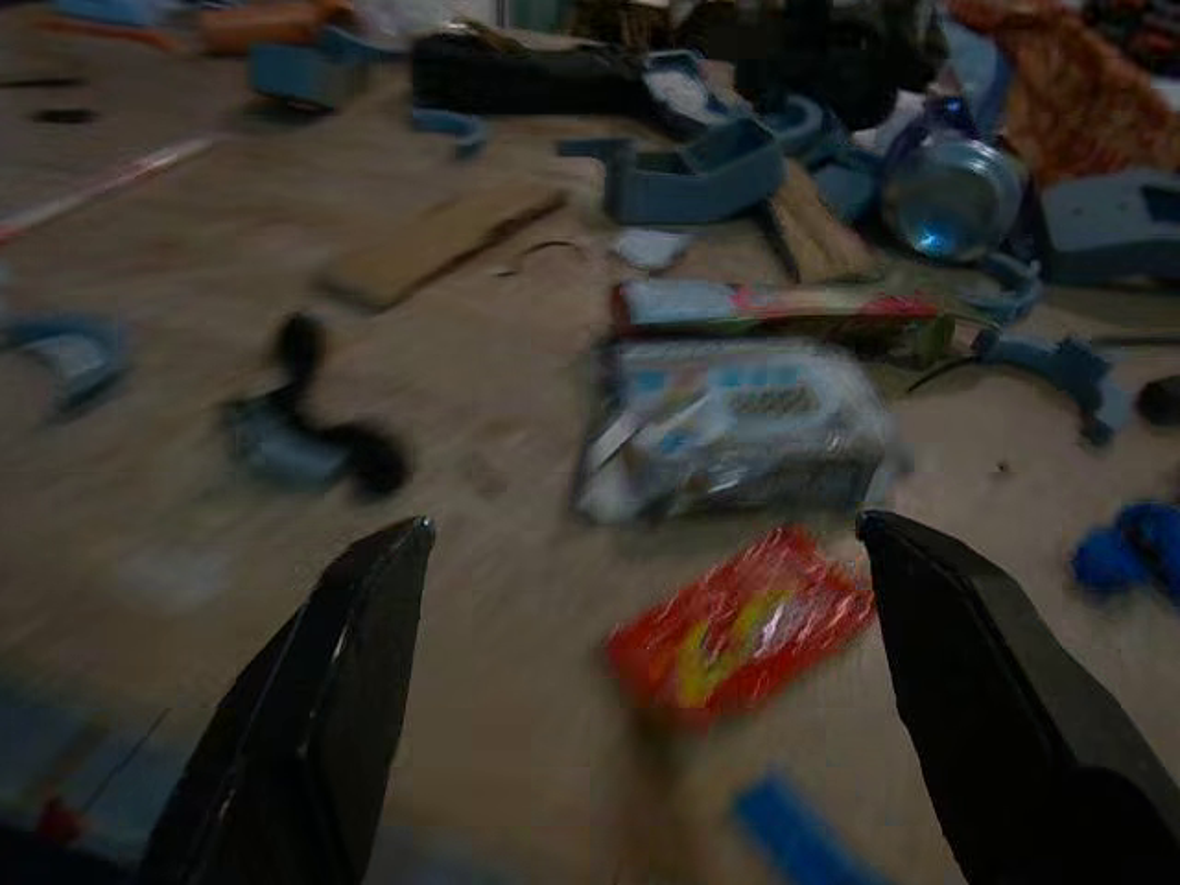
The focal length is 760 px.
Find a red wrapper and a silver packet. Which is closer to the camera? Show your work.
Red wrapper: pixel (740, 618), depth ≈ 20.5 cm
Silver packet: pixel (736, 423), depth ≈ 24.6 cm
Comparison: 20.5 < 24.6
Closer to the camera: red wrapper
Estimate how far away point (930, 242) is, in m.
0.403
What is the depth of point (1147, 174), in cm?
39.7
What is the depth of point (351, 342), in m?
0.300
